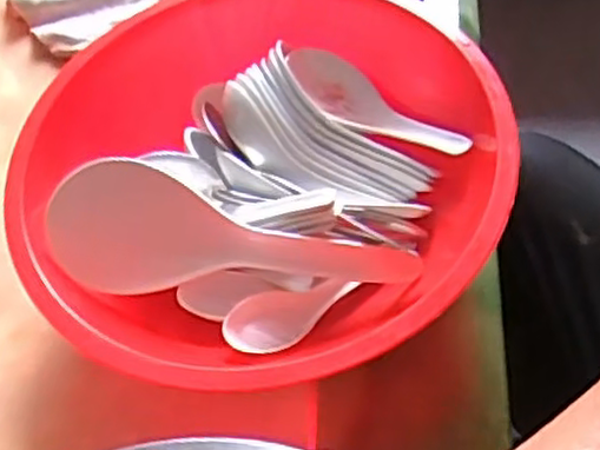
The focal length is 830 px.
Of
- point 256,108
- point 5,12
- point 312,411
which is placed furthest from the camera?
point 5,12

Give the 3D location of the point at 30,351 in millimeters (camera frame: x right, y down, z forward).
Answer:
(-144, 68, 459)

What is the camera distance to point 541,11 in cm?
132.5

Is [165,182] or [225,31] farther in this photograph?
[225,31]

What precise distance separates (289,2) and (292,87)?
0.058 metres

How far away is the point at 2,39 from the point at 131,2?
3.83 inches

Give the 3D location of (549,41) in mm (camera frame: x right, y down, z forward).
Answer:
(422, -310, 1361)

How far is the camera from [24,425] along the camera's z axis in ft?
1.438

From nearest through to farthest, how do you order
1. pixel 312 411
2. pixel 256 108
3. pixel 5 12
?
1. pixel 312 411
2. pixel 256 108
3. pixel 5 12

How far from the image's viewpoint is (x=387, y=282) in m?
0.417

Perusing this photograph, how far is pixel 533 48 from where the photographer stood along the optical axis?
1.356 metres

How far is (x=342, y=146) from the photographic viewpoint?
0.456m

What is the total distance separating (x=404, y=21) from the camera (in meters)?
0.463

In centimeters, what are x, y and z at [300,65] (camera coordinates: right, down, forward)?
(0.0, -9.5, 48.8)

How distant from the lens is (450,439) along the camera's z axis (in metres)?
0.435

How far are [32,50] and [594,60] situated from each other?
108.6 cm

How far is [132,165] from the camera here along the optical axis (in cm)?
41.1

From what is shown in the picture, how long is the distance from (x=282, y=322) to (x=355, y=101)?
0.452ft

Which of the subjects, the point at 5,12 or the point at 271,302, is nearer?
the point at 271,302

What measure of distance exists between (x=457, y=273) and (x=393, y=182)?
0.336 feet

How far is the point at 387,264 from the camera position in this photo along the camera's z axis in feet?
1.360

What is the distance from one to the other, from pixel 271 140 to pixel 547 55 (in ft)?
3.401
